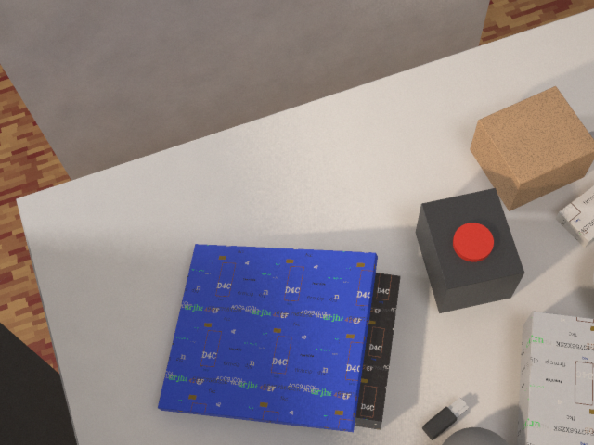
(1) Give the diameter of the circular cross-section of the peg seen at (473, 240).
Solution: 0.03 m
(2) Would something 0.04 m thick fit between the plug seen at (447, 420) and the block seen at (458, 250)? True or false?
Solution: true
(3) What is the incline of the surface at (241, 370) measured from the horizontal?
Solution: 13 degrees
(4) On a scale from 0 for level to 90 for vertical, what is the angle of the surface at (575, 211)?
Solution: 0 degrees
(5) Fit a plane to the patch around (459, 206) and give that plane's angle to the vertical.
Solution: 90 degrees
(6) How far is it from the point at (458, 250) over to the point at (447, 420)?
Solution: 0.15 m
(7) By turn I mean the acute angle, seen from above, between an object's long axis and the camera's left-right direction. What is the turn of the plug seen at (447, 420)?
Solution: 38 degrees
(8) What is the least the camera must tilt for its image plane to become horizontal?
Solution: 24 degrees
